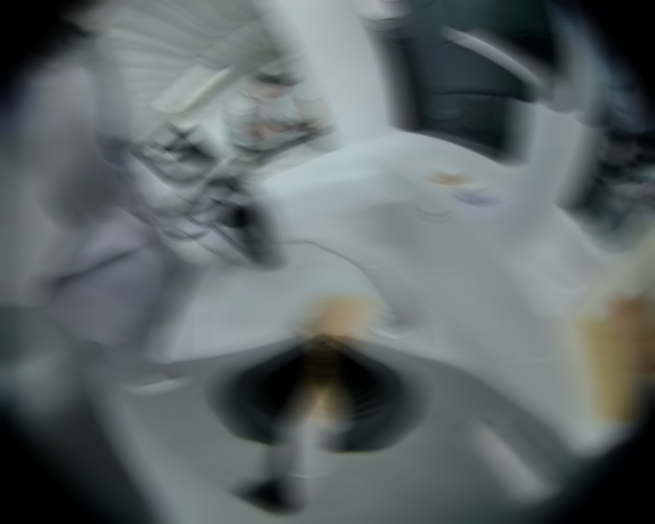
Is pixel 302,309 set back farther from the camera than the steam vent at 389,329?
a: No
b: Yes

b: Yes

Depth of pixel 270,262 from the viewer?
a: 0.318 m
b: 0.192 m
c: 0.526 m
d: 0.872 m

b: 0.192 m

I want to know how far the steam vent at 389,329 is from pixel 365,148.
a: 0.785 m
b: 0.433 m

b: 0.433 m

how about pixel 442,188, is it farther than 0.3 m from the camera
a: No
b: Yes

a: No

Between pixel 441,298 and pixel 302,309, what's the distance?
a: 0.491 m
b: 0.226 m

b: 0.226 m

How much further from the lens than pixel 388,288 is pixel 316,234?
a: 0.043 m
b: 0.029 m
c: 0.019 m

a: 0.043 m

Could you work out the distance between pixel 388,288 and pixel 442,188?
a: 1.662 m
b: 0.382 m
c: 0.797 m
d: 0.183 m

d: 0.183 m

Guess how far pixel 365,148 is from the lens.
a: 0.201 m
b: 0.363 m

b: 0.363 m

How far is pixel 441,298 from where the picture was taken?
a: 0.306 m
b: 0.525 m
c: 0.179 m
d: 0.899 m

c: 0.179 m

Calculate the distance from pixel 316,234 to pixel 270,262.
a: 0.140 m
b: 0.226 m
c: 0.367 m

a: 0.140 m

